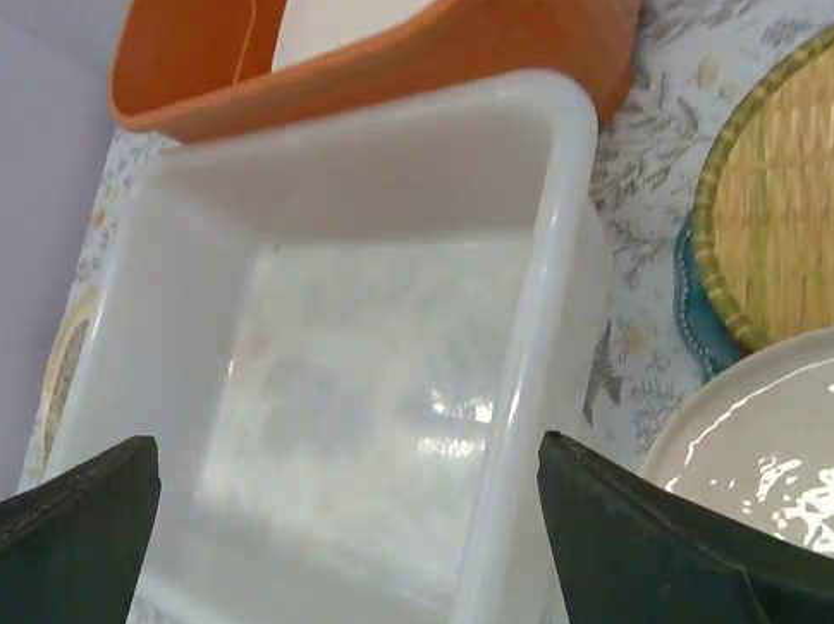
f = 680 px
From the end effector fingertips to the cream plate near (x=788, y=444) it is 221 mm.
